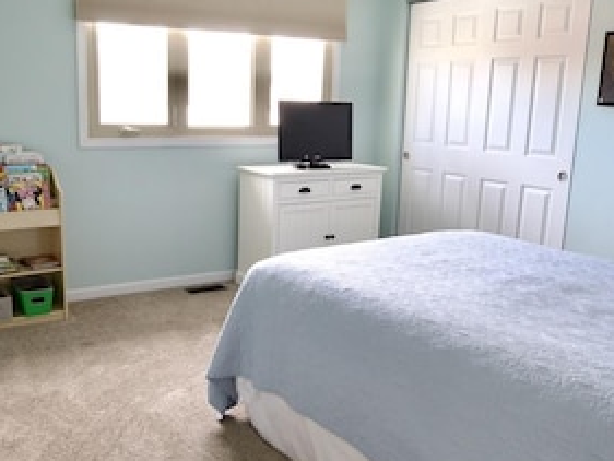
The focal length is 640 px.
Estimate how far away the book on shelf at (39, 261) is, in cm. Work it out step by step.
Edges: (18, 263), (61, 260)
Physical span: about 24.7 cm
Apparent span = sqrt((61 - 18)^2 + (263 - 260)^2) = 43 px
Depth = focal length * physical span / apparent span = 640 * 24.7 / 43 = 367.6 cm
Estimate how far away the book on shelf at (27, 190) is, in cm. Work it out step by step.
Edges: (3, 186), (50, 186)
Physical span: about 25.4 cm
Apparent span = 50 - 3 = 47 px
Depth = focal length * physical span / apparent span = 640 * 25.4 / 47 = 345.9 cm
